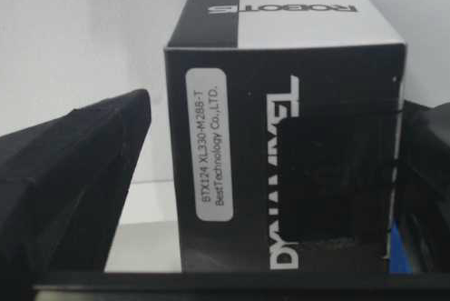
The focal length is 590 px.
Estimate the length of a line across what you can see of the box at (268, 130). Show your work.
Physical size ≈ 5.3 cm
Edge pixels: (171, 130), (398, 130)
Size in pixels = 398 − 171 = 227 px
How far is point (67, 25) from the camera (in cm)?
17.2
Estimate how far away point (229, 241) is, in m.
0.126
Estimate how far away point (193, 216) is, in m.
0.145
